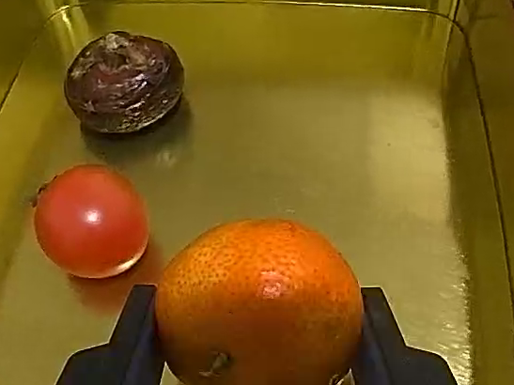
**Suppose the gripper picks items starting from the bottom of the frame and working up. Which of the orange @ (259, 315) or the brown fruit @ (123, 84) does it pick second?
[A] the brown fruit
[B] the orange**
[A]

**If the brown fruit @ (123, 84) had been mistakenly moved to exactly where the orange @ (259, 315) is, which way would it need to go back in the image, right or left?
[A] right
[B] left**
[B]

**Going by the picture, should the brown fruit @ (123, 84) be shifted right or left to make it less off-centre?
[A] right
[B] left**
[A]

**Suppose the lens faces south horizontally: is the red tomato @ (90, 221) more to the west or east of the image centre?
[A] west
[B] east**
[B]

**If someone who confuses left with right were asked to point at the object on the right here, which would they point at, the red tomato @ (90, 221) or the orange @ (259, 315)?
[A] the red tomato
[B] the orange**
[A]

